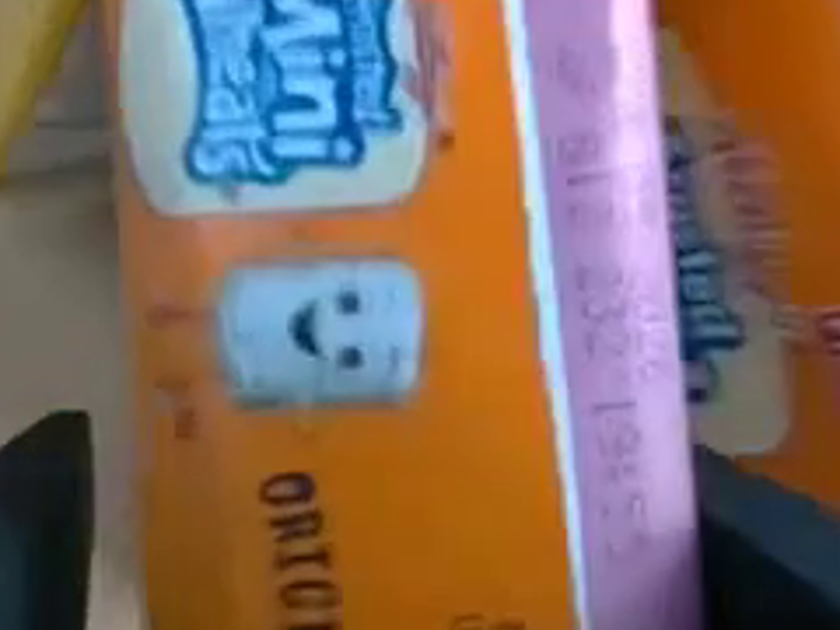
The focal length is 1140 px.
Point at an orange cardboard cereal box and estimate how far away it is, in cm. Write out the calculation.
Pixel: (390, 299)
Endpoints: (136, 370), (674, 331)
Apparent span = sqrt((674 - 136)**2 + (370 - 331)**2) = 539 px
True span ~ 3.8 cm
Depth = focal length * true span / apparent span = 1140 * 3.8 / 539 = 8.0 cm
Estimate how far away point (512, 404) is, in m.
0.078
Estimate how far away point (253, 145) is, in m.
0.078
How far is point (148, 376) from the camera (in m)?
0.077
